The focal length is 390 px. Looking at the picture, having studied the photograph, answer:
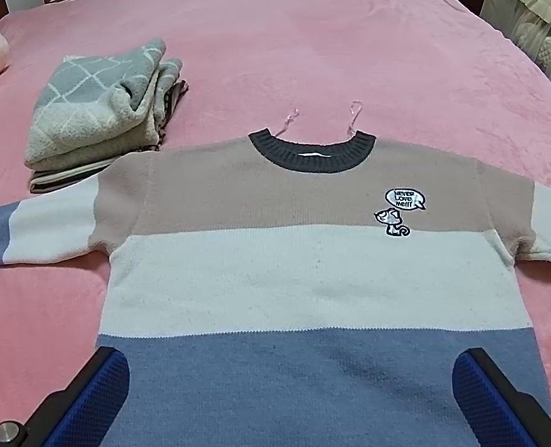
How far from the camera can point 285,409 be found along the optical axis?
11.86 inches

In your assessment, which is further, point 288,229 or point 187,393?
point 288,229

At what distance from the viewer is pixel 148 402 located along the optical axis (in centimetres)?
30.8

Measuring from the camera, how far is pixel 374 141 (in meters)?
0.53

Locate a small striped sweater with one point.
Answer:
(313, 280)

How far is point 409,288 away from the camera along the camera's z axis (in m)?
0.37

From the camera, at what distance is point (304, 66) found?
703mm

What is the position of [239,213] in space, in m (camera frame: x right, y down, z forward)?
(-0.042, -0.012, 0.448)

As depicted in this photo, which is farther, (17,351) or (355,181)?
(355,181)

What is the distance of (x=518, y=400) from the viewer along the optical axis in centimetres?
7.4

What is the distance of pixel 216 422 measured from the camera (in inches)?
11.65

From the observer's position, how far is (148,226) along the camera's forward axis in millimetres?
439

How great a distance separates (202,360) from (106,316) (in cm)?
11.7

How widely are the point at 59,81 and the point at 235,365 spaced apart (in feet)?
1.79

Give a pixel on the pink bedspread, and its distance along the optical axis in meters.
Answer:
(288, 48), 0.769 meters

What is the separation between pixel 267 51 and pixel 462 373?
0.79 meters

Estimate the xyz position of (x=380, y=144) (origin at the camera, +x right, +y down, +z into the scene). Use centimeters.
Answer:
(14.7, -11.1, 52.0)

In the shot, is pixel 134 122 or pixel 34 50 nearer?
pixel 134 122

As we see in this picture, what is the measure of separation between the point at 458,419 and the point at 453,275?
0.16 m
